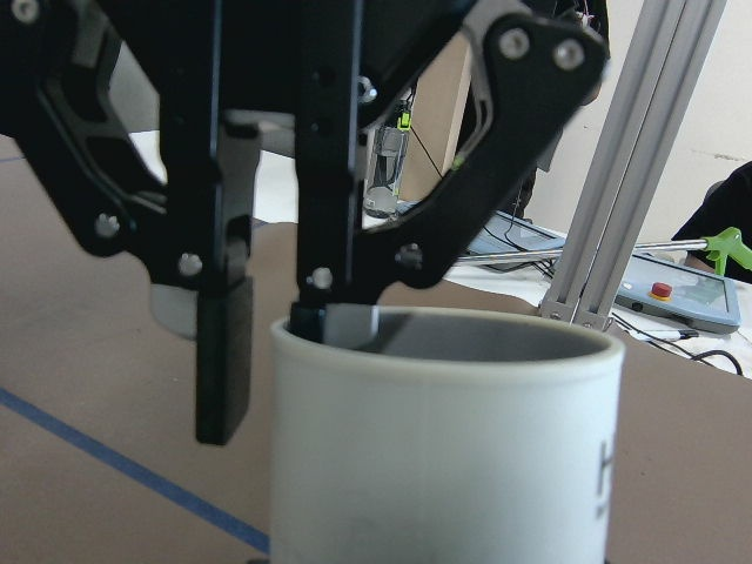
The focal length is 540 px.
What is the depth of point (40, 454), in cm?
31.8
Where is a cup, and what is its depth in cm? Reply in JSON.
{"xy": [450, 441], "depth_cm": 9.7}
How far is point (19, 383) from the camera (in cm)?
37.1
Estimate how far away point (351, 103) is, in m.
0.104
